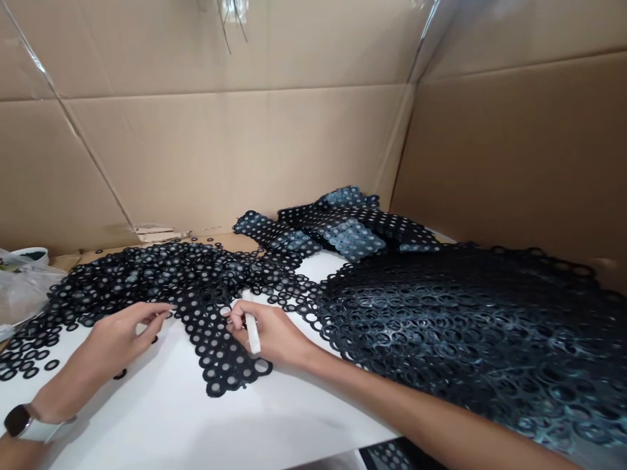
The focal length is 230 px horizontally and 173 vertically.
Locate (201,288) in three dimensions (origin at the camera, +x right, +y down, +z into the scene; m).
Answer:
(-0.202, 0.130, 0.381)

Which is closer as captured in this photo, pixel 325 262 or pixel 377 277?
pixel 377 277

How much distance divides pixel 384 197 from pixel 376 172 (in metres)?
0.120

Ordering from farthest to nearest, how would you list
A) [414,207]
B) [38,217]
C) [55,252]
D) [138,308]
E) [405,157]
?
[414,207]
[405,157]
[55,252]
[38,217]
[138,308]

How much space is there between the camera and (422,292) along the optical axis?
1.450 feet

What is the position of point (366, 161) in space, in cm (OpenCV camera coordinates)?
(13.3, -26.7, 69.8)

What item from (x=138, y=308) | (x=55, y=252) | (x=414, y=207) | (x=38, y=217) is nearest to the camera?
(x=138, y=308)

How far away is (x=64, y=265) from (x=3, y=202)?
227mm

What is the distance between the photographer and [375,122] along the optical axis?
0.627 m

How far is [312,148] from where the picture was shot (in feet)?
1.979

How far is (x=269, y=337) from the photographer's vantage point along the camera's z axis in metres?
0.286

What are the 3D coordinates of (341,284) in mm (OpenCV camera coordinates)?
(51, 134, 495)

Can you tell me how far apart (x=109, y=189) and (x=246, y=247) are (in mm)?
381

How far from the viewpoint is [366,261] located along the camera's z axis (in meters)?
0.593

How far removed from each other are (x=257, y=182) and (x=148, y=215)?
12.51 inches

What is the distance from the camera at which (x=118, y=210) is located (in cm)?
47.9

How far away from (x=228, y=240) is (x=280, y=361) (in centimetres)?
44.2

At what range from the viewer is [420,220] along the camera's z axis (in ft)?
2.890

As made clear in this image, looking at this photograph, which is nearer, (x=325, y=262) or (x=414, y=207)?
(x=325, y=262)

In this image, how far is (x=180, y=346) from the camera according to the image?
0.322 m

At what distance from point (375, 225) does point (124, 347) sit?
549mm

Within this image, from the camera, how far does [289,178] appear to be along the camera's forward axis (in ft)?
2.082
